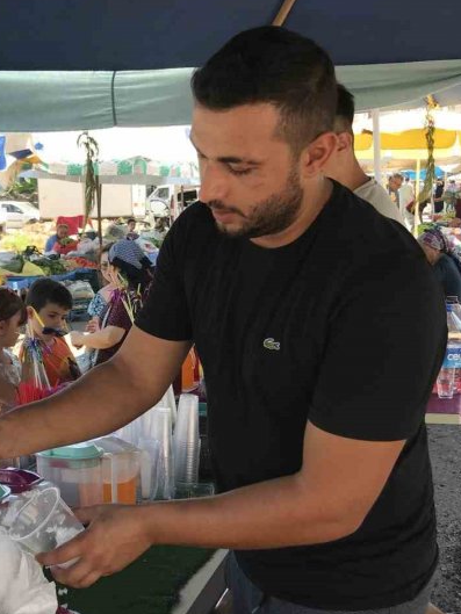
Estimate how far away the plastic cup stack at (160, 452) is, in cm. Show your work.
Opposite edges: (160, 406), (162, 499)
Actual span ≈ 30.4 cm
Span in pixels = sqrt((162 - 160)^2 + (499 - 406)^2) = 93 px
Focal length ≈ 760 px
Depth = focal length * actual span / span in pixels = 760 * 30.4 / 93 = 248.4 cm
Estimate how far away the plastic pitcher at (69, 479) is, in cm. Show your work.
Opposite edges: (36, 470), (102, 470)
Actual span ≈ 18.3 cm
Span in pixels = 102 - 36 = 66 px
Depth = focal length * actual span / span in pixels = 760 * 18.3 / 66 = 210.7 cm
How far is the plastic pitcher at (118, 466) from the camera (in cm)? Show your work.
Opposite edges: (115, 436), (123, 504)
Actual span ≈ 19.9 cm
Span in pixels = sqrt((123 - 115)^2 + (504 - 436)^2) = 68 px
Depth = focal length * actual span / span in pixels = 760 * 19.9 / 68 = 222.4 cm
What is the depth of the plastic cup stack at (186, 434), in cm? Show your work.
Opposite edges: (186, 393), (186, 486)
Actual span ≈ 32.0 cm
Span in pixels = 486 - 393 = 93 px
Depth = focal length * actual span / span in pixels = 760 * 32.0 / 93 = 261.5 cm
